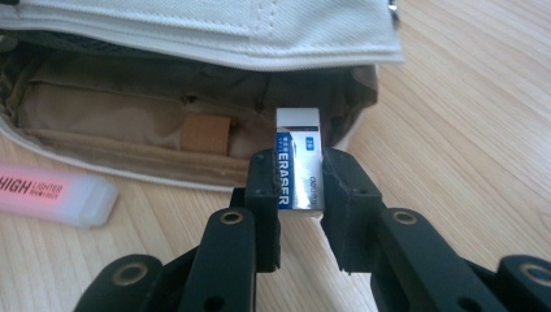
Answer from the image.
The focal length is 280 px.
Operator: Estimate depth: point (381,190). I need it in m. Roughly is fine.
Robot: 0.14 m.
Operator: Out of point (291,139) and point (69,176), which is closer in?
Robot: Point (291,139).
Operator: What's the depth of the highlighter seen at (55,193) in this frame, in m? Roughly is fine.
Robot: 0.14 m.
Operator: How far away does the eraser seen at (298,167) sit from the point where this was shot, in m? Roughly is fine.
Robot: 0.09 m.
